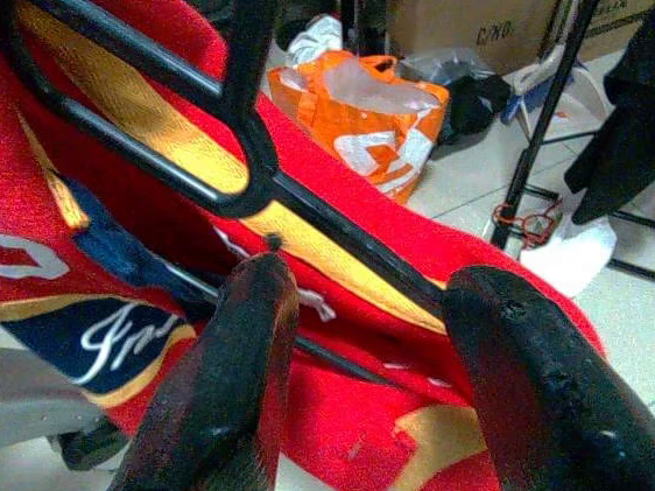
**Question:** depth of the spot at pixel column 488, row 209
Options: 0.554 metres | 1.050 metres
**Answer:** 1.050 metres

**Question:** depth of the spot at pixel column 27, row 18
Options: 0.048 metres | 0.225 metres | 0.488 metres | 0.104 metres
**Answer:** 0.104 metres

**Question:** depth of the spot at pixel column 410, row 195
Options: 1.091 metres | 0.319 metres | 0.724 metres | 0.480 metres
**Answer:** 1.091 metres

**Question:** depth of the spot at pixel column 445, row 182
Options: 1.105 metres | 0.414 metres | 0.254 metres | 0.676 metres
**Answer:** 1.105 metres

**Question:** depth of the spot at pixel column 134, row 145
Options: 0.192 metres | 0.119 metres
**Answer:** 0.119 metres

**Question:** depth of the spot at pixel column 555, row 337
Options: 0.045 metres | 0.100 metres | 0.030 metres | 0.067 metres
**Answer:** 0.067 metres

